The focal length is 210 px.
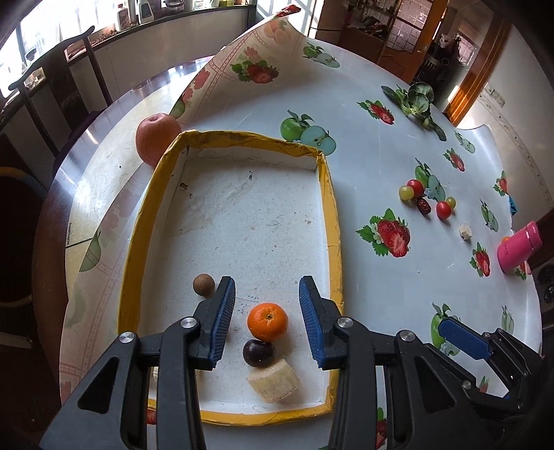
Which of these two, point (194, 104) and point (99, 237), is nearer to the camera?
point (99, 237)

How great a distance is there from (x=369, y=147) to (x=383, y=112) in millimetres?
127

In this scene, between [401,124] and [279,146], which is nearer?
[279,146]

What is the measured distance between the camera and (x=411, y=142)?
0.334 metres

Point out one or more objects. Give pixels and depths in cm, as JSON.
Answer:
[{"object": "tray", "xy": [333, 221], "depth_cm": 21.0}]

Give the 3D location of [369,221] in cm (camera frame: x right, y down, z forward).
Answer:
(13.6, -0.8, 26.0)

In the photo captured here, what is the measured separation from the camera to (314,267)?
0.718ft

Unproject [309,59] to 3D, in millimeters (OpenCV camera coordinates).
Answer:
(93, -368, 355)

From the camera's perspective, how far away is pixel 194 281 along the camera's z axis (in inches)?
7.20

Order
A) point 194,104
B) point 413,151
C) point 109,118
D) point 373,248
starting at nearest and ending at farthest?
point 373,248, point 194,104, point 413,151, point 109,118

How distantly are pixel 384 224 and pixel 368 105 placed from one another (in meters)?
0.256

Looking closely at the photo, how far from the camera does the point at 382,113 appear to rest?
0.342 metres

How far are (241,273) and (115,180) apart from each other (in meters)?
0.268

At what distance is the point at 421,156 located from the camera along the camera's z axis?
326 millimetres

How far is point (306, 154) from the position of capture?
258 mm

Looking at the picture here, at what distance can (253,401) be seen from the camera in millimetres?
151

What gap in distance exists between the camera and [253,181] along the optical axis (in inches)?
10.27

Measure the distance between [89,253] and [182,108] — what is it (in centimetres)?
25.9
